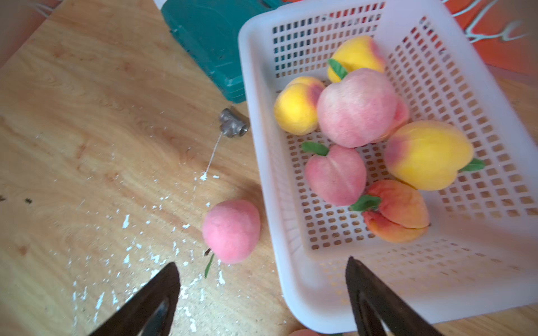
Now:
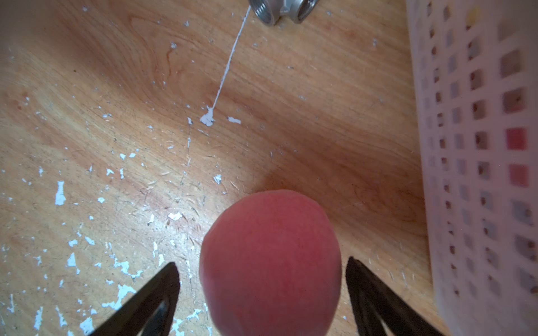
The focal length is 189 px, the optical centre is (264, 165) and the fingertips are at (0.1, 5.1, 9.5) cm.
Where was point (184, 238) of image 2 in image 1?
[190, 237]
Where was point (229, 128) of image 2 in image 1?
[213, 180]
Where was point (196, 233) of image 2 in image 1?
[196, 233]
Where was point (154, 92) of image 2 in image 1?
[179, 168]
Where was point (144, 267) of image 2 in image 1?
[167, 257]
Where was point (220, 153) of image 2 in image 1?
[209, 192]
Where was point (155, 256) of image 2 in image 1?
[174, 249]
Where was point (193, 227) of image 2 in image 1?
[195, 231]
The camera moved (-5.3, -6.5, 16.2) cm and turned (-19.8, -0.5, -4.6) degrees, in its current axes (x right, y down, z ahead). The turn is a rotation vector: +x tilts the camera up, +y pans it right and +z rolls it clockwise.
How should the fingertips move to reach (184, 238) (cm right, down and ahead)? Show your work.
In image 1: (190, 237)
Lens distortion: small
Corrected for the turn = (190, 237) rotated by (19.8, 0.5, 4.6) degrees = (194, 163)
Disparity in y = 163 - 238 = -75 px
Pixels from centre = 163 - 165 = -2 px
Depth = (focal length · move down - pixels from centre · move ahead) / disparity = (189 · (-6.5) - (-2) · 16.2) / (-75) = (-1228.5 - (-32.4)) / (-75) = -1196.1 / (-75) = 15.9 cm
Right of the camera ≈ -6.8 cm
Down from the camera ≈ 5.8 cm
From the fingertips = (right, down, depth) - fingertips = (-6.8, 5.8, 15.9) - (0.1, 5.1, 9.5) = (-6.9, 0.7, 6.4) cm
Between the fingers? no
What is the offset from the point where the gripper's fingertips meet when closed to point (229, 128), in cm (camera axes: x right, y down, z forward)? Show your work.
In image 1: (213, 180)
Lens distortion: small, but non-square pixels can throw off triangulation
Depth by eye ≈ 14.6 cm
Right of the camera ≈ -2.7 cm
Down from the camera ≈ -2.6 cm
From the fingertips = (right, down, depth) - fingertips = (-2.7, -2.6, 14.6) - (0.1, 5.1, 9.5) = (-2.8, -7.7, 5.1) cm
Between the fingers? no
